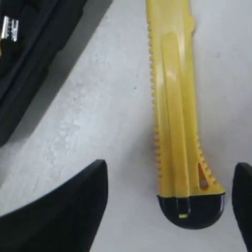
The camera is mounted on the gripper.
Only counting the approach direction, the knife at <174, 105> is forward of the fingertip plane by 30 mm.
